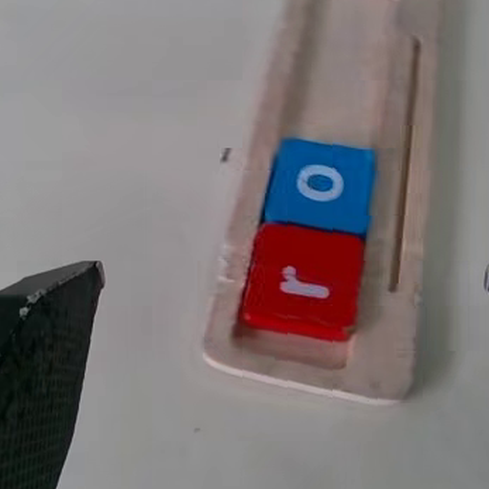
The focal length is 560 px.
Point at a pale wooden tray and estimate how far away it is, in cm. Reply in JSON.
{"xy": [353, 65], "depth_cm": 20.2}
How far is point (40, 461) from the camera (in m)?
0.07
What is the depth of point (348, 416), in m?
0.15
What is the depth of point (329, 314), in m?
0.15
